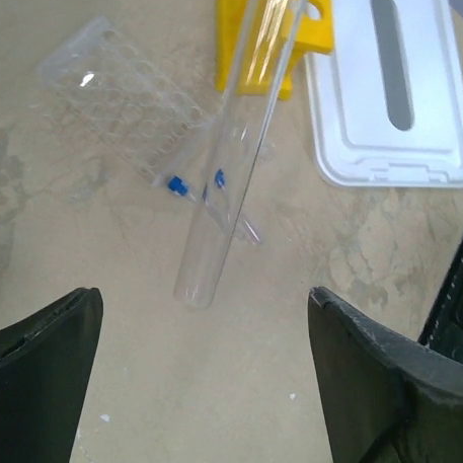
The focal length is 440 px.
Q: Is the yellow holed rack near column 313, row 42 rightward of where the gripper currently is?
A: yep
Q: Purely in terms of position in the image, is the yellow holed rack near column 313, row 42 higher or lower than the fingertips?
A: higher
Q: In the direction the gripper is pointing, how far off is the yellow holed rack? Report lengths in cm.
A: 27.3
